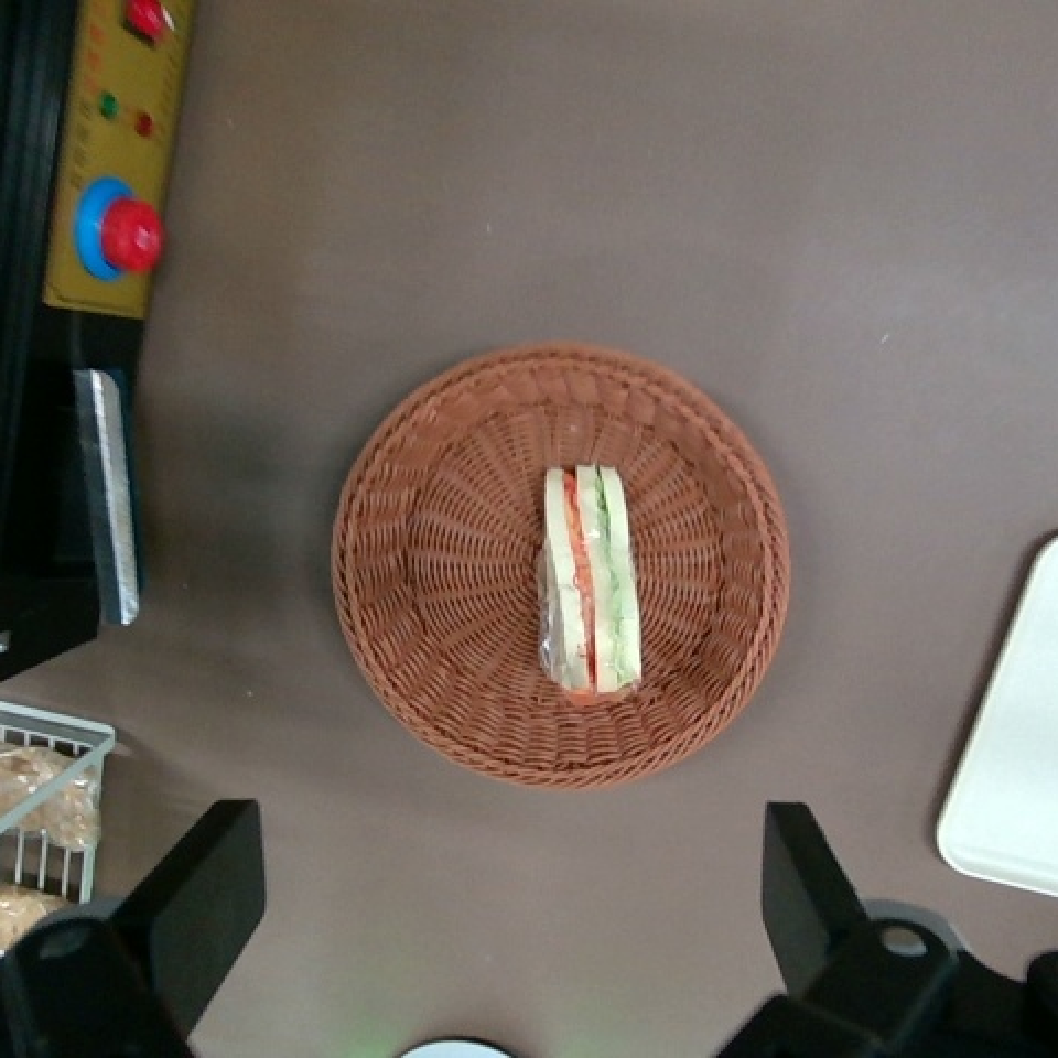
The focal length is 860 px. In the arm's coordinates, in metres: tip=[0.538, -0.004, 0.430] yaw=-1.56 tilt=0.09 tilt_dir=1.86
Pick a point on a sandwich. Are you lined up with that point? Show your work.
Sandwich: pixel (587, 576)
Spot straight below the gripper: (611, 509)
Error right in the image ≈ -0.013 m
Error up in the image ≈ -0.035 m
Image right, in the arm's axes = (cos(yaw), sin(yaw)) = (cos(-1.56), sin(-1.56)) = (0.011, -1.000)
Image up, in the arm's axes = (-sin(yaw), cos(yaw)) = (1.000, 0.011)
Move = error right * image right + error up * image up = -0.013 * (0.011, -1.000) + (-0.035) * (1.000, 0.011) = (-0.035, 0.013) m
New position = tip + move = (0.538, -0.004) + (-0.035, 0.013) = (0.503, 0.009) m
Length of the move = sqrt((-0.035)^2 + 0.013^2) = 0.037 m
Lined up (within 0.02 m)? 0.037 >= 0.02, so no
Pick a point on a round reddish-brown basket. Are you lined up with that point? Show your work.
Round reddish-brown basket: pixel (437, 585)
Spot straight below the gripper: (611, 509)
Error right in the image ≈ -0.124 m
Error up in the image ≈ -0.061 m
Image right, in the arm's axes = (cos(yaw), sin(yaw)) = (cos(-1.56), sin(-1.56)) = (0.011, -1.000)
Image up, in the arm's axes = (-sin(yaw), cos(yaw)) = (1.000, 0.011)
Move = error right * image right + error up * image up = -0.124 * (0.011, -1.000) + (-0.061) * (1.000, 0.011) = (-0.062, 0.123) m
New position = tip + move = (0.538, -0.004) + (-0.062, 0.123) = (0.476, 0.119) m
Length of the move = sqrt((-0.062)^2 + 0.123^2) = 0.138 m
Lined up (within 0.02 m)? 0.138 >= 0.02, so no
